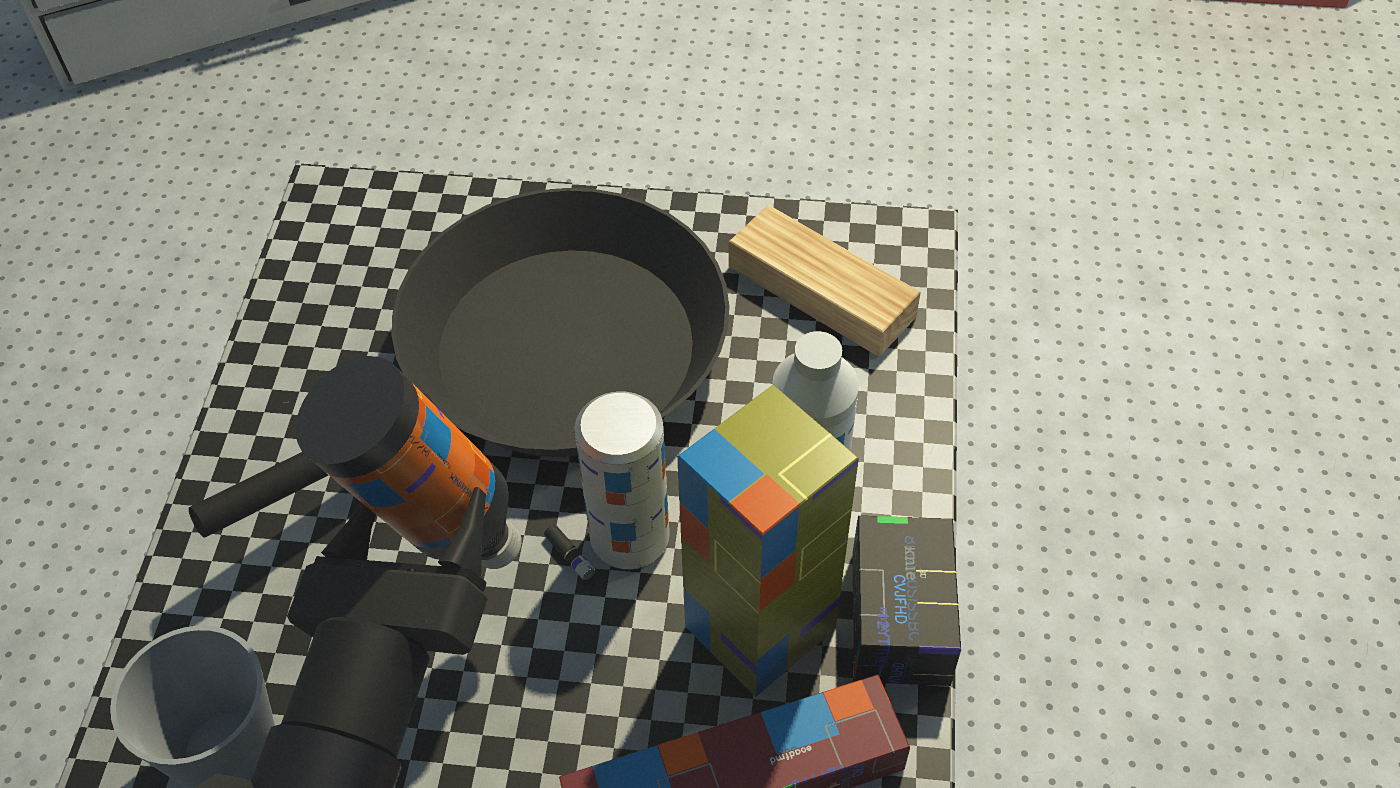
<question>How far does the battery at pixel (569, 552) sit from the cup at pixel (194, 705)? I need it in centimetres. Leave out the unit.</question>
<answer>24.8</answer>
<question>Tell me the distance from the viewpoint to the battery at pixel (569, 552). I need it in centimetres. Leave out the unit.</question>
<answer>95.4</answer>
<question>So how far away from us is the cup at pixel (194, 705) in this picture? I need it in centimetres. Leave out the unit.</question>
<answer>87.9</answer>
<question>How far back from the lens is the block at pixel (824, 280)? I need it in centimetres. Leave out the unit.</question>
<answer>106.3</answer>
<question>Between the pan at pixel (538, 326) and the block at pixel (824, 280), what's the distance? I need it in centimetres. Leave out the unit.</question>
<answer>21.4</answer>
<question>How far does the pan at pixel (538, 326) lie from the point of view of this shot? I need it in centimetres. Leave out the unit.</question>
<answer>107.5</answer>
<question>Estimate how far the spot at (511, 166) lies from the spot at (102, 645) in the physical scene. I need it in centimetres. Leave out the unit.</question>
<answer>85.7</answer>
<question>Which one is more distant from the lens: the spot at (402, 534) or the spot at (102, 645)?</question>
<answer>spot at (102, 645)</answer>
